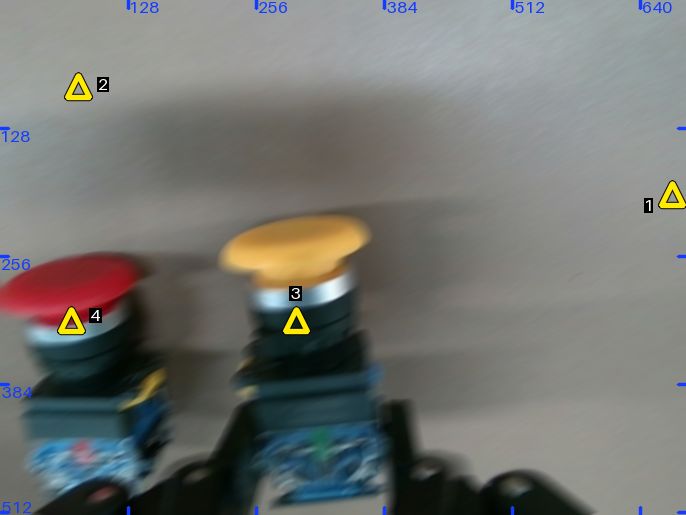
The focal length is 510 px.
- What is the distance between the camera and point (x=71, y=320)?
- It's about 16.0 centimeters away.
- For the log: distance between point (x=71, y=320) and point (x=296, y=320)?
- ~7.3 centimeters
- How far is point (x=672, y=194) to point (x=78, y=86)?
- Around 19.7 centimeters.
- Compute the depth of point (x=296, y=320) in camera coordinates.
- About 14.4 centimeters from the camera.
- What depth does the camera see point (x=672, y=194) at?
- About 16.3 centimeters from the camera.
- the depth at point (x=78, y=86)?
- 16.5 centimeters.
